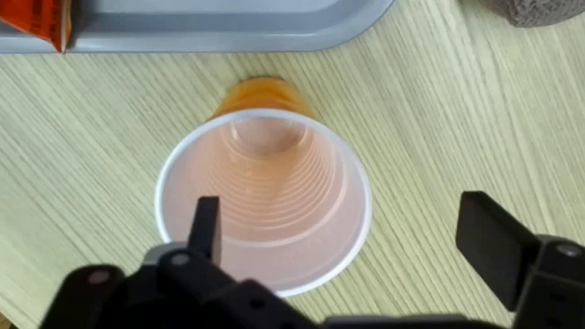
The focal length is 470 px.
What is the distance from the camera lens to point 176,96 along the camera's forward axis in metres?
0.30

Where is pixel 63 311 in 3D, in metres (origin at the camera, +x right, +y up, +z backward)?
(-0.047, -0.030, -0.092)

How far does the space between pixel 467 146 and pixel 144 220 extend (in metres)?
0.23

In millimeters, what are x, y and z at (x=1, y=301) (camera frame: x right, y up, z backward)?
(-233, -110, -358)

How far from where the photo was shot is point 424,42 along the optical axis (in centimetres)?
29.2

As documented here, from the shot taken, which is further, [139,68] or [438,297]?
[438,297]

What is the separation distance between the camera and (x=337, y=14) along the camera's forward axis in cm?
27.1

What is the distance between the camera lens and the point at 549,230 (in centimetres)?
35.7

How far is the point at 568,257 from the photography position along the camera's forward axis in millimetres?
116

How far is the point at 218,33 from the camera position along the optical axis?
0.872ft

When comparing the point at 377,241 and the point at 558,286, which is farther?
the point at 377,241

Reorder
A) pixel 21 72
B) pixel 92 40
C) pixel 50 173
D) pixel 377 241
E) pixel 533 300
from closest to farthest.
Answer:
pixel 533 300 < pixel 92 40 < pixel 21 72 < pixel 50 173 < pixel 377 241

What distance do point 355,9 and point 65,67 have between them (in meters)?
0.18

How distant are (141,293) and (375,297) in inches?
11.65

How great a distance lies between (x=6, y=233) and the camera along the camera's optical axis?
13.07 inches

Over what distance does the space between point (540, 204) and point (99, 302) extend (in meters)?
0.33

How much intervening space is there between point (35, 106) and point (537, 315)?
301 millimetres

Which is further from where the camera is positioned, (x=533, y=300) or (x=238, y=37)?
(x=238, y=37)

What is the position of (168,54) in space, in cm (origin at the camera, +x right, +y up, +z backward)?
(-7.7, 6.8, -28.4)

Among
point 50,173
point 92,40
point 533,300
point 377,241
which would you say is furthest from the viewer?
point 377,241

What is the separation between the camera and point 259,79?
0.29m

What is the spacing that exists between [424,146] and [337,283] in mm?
125

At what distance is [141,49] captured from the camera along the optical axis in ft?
0.87
